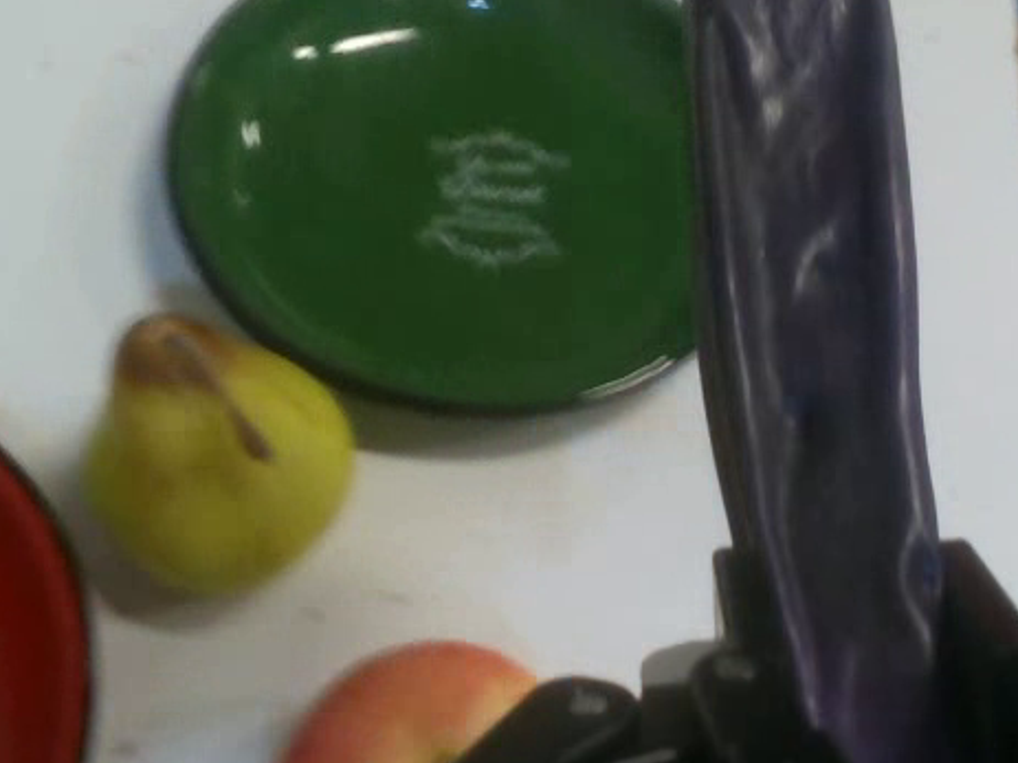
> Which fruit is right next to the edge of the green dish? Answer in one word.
Pear
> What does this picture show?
A green plate, a pear, an apple and part of a red dish are on a white surface, with a long dark purple object in front of a black gripper.
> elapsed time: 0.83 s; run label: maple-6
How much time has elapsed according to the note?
0.83 s
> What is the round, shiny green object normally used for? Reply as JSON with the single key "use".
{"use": "serving food"}
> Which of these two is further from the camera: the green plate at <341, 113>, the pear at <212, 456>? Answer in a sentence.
Measured from the camera, the farther of the green plate at <341, 113> and the pear at <212, 456> is the green plate.
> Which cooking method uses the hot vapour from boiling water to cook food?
Steaming
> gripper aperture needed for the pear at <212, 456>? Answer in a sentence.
The breadth of the pear at <212, 456> is about 7.2 cm.
